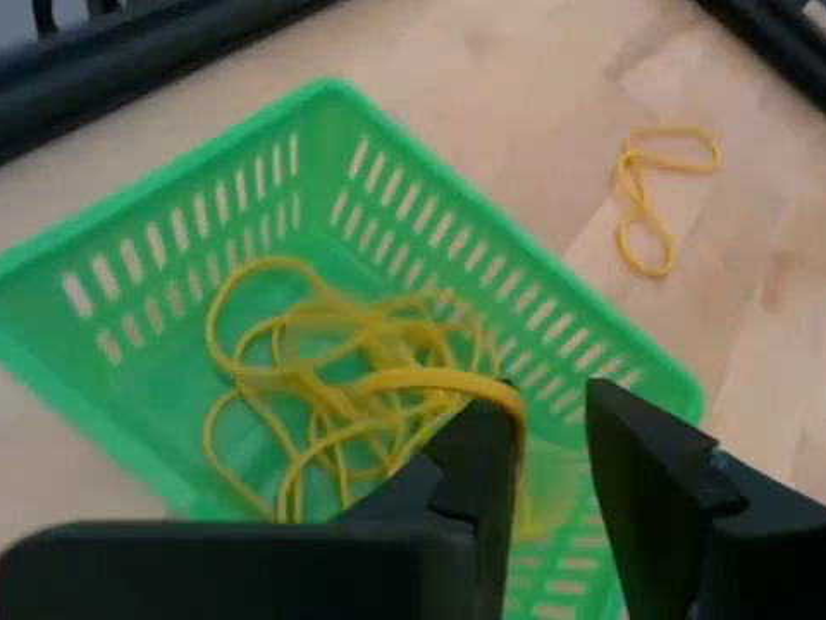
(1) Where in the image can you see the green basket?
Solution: (123, 283)
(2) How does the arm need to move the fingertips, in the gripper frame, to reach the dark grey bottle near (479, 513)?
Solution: not in frame
